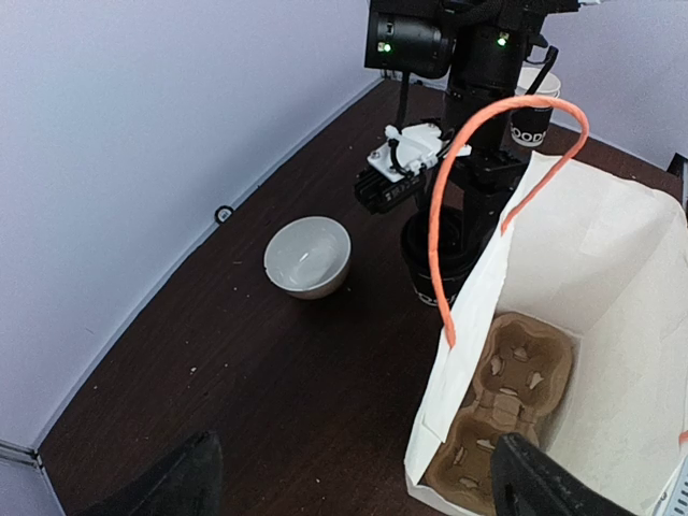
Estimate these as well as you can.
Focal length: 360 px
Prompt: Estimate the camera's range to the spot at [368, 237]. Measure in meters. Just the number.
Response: 0.537

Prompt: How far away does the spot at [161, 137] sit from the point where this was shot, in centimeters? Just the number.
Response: 49.2

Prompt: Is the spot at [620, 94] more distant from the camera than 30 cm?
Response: yes

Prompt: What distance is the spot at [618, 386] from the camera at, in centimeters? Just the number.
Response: 21.0

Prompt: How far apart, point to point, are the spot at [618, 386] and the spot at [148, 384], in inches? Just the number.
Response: 22.7

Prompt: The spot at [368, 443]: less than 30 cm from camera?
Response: no

